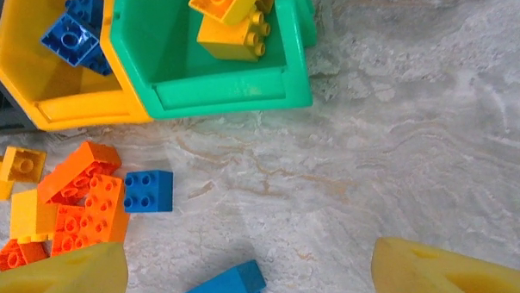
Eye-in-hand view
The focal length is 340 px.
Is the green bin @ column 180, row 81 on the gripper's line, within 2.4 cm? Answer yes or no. No.
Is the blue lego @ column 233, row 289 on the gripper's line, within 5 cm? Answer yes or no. No.
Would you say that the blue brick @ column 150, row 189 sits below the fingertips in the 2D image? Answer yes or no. No.
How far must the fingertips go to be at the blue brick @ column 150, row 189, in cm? 17.7 cm.
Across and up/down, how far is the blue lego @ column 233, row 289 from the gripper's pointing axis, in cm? Left: 0.8 cm, down: 10.1 cm.
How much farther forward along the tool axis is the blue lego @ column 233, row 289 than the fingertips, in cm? 7.1 cm.
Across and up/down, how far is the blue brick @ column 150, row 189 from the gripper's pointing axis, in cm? Left: 7.3 cm, down: 7.8 cm.
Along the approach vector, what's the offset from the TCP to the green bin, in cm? 15.1 cm.
